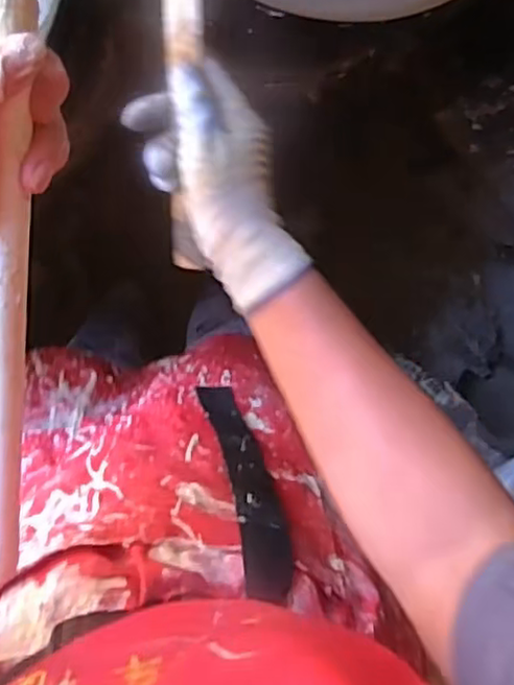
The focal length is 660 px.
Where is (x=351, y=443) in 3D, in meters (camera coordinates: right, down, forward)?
(0.052, 0.050, 0.386)

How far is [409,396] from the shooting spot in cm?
38.2

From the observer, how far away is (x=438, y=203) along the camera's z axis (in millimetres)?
1272

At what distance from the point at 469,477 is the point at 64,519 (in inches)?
9.61

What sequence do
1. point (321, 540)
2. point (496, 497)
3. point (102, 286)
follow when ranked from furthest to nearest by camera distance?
point (102, 286) → point (321, 540) → point (496, 497)

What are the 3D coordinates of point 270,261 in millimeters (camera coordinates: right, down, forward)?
(8, -50, 388)

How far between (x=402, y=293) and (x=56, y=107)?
1171mm

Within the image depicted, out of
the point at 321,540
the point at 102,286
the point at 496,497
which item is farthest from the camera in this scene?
the point at 102,286

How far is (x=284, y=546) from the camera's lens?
437 mm

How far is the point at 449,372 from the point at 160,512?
99.9 cm

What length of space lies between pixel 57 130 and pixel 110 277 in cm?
99.4

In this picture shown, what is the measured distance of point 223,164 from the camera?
386mm

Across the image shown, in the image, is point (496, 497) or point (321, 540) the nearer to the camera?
point (496, 497)

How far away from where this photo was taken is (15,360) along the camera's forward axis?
0.30 m

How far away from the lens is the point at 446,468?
0.37 m

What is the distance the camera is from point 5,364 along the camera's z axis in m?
0.29

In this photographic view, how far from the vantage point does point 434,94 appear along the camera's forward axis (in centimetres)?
87.4

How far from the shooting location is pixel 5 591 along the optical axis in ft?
1.39

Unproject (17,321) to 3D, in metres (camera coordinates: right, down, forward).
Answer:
(-0.103, -0.012, 0.294)

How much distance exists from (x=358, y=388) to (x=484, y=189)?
83.8 cm

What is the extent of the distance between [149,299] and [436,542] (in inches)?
39.36

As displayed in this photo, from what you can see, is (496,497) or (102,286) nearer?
(496,497)
